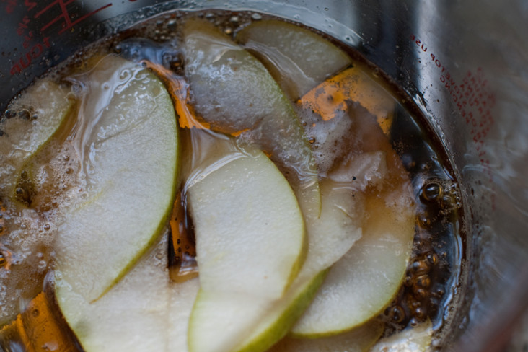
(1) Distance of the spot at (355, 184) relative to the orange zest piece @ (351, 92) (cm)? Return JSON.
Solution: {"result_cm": 3.1}
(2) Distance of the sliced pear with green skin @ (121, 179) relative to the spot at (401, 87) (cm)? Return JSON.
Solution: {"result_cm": 8.5}
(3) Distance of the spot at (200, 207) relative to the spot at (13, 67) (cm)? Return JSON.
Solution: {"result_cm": 7.0}
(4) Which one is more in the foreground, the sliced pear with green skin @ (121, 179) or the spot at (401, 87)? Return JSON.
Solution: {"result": "sliced pear with green skin @ (121, 179)"}
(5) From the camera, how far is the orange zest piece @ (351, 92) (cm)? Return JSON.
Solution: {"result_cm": 21.1}
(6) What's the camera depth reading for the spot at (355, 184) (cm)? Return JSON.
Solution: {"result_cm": 19.4}
